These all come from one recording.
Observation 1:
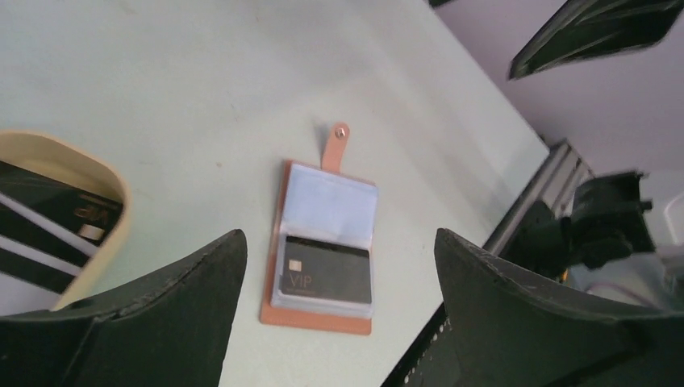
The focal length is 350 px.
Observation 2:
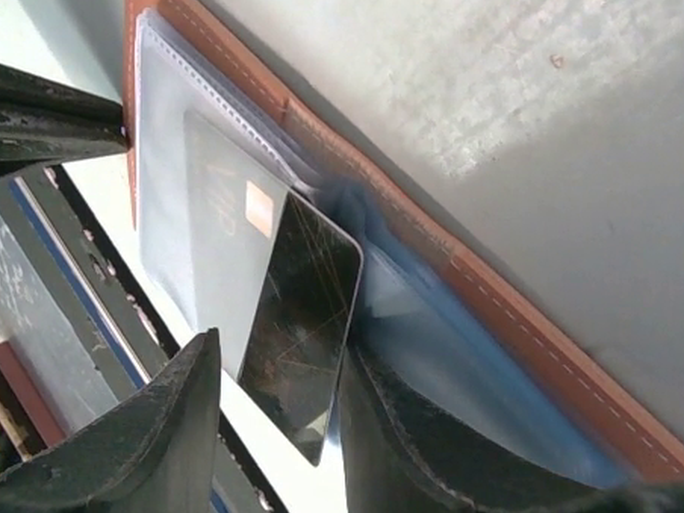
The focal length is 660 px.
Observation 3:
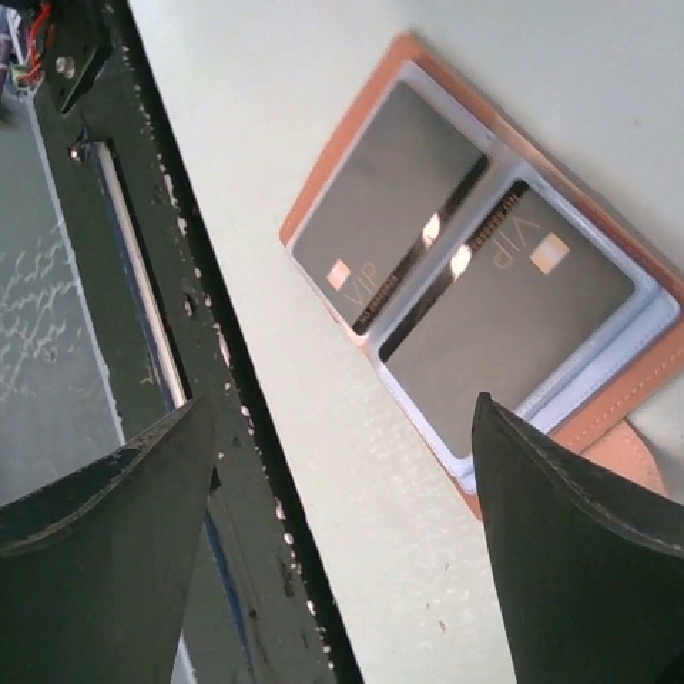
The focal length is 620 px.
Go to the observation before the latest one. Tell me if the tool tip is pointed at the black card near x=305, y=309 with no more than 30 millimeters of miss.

Yes

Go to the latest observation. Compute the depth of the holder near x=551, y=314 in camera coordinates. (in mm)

196 millimeters

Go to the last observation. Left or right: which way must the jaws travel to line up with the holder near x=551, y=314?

Right

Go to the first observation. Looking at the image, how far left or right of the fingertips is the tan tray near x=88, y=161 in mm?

Left 174 millimeters

